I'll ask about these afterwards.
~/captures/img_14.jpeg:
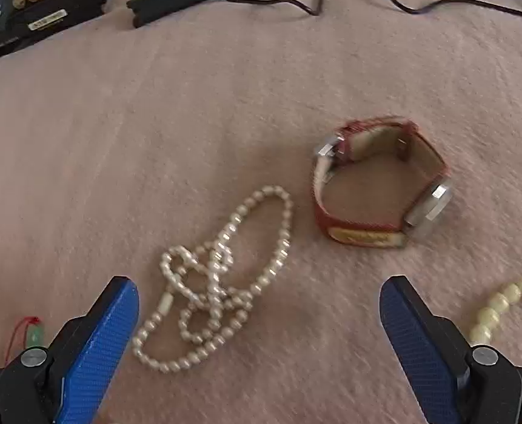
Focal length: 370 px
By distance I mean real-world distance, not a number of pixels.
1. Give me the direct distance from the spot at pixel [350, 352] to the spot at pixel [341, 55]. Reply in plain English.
The distance separating the spot at pixel [350, 352] and the spot at pixel [341, 55] is roughly 0.164 m.
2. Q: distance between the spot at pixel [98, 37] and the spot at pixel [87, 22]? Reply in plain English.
The spot at pixel [98, 37] and the spot at pixel [87, 22] are 0.048 m apart.
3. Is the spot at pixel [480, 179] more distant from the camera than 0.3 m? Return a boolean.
False
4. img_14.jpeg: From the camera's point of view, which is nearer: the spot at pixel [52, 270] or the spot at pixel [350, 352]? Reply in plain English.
Looking at the spot at pixel [52, 270] and the spot at pixel [350, 352], the camera sits closer to the spot at pixel [350, 352].
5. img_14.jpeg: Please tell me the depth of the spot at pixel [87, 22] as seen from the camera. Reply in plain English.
The z-distance from the camera to the spot at pixel [87, 22] is 0.297 m.
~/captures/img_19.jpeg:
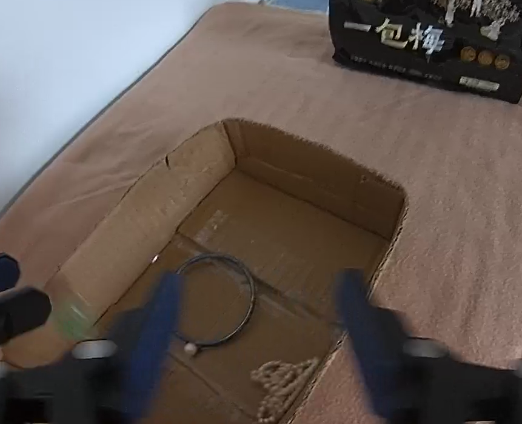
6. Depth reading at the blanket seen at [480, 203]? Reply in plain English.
The z-distance from the camera to the blanket seen at [480, 203] is 0.280 m.
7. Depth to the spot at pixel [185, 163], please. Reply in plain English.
The spot at pixel [185, 163] sits 0.291 m from the camera.
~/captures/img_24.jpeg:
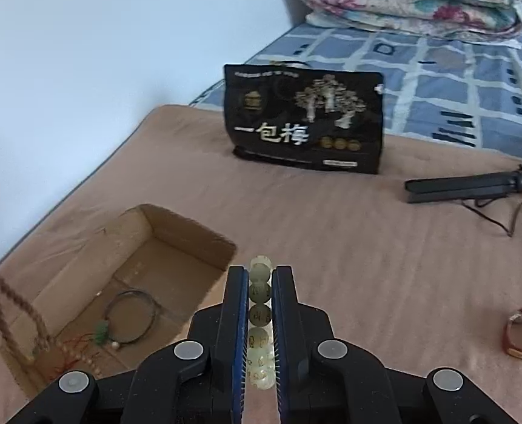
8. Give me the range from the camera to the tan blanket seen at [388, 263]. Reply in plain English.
The depth of the tan blanket seen at [388, 263] is 0.411 m.
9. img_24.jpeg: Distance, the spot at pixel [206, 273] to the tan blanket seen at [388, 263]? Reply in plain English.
The direct distance between the spot at pixel [206, 273] and the tan blanket seen at [388, 263] works out to 0.212 m.
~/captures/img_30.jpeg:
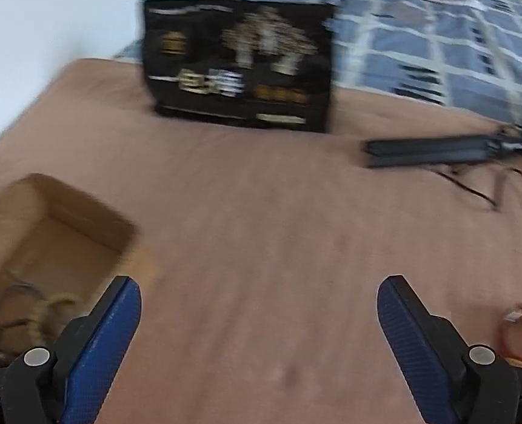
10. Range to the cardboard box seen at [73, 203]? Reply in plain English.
The camera is separated from the cardboard box seen at [73, 203] by 0.310 m.
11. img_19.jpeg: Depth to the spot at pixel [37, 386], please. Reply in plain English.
The spot at pixel [37, 386] is at a depth of 0.070 m.
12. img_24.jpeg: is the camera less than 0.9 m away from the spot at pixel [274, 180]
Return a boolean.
True
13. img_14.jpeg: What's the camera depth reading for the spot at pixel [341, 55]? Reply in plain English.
The spot at pixel [341, 55] lies at roughly 0.204 m from the camera.
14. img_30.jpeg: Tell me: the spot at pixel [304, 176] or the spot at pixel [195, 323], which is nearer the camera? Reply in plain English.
The spot at pixel [304, 176] and the spot at pixel [195, 323] differ in depth, and the closer of them is the spot at pixel [195, 323].
